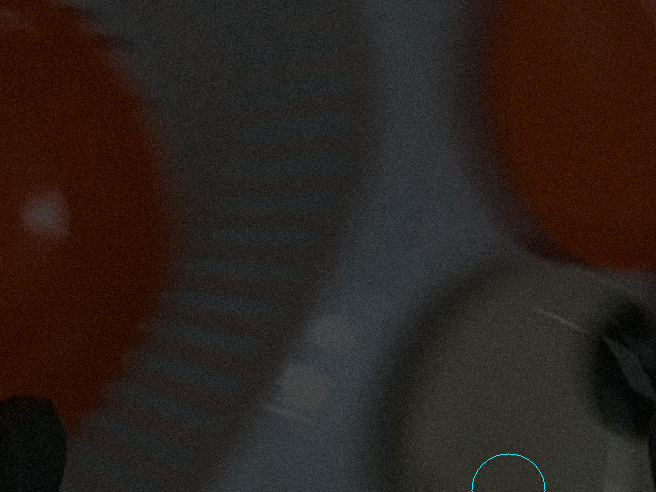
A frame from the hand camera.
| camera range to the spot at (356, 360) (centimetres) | 36 |
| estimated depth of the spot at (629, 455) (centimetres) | 43 |
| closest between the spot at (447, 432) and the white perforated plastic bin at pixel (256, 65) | white perforated plastic bin at pixel (256, 65) |
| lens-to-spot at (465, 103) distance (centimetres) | 39 |
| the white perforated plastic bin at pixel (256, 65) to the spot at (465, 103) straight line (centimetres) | 12 |
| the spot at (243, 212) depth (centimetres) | 30 |
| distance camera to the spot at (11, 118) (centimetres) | 30 |
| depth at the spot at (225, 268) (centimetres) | 29 |
